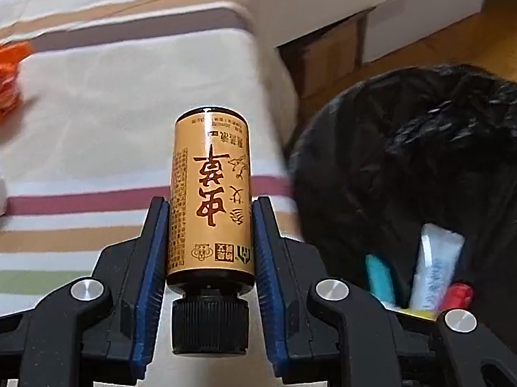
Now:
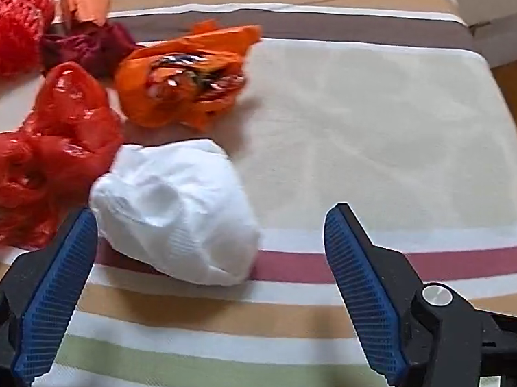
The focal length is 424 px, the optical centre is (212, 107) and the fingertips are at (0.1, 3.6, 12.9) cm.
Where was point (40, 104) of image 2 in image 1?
out of view
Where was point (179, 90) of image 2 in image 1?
out of view
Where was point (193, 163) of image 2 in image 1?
out of view
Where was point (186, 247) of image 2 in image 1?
out of view
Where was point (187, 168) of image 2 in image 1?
out of view
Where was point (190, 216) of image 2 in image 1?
out of view
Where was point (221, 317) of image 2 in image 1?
out of view
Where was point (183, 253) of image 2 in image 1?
out of view
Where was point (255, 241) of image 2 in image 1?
[2, 185]
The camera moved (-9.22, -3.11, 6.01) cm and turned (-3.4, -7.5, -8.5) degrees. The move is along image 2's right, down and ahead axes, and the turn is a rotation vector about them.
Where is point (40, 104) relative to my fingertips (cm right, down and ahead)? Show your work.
Match in image 1: out of view, so can't triangulate
Depth by eye ≈ 15.4 cm
Right of the camera ≈ -6.6 cm
Down from the camera ≈ -0.1 cm
From the fingertips = (right, down, depth) − fingertips = (-6.6, -0.1, 15.4) − (0.1, 3.6, 12.9) = (-6.7, -3.7, 2.5) cm
Is that point where the fingertips would close? no
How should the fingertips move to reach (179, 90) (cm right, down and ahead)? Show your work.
Match in image 1: out of view, so can't triangulate
Depth by eye ≈ 16.3 cm
Right of the camera = (x − centre x) × depth ÷ focal length = (179 − 212) × 16.3 ÷ 424 = -1.3 cm
Down from the camera = (y − centre y) × depth ÷ focal length = (90 − 107) × 16.3 ÷ 424 = -0.7 cm
From the fingertips = (right, down, depth) − fingertips = (-1.3, -0.7, 16.3) − (0.1, 3.6, 12.9) = (-1.4, -4.3, 3.4) cm
Is that point where the fingertips would close? no
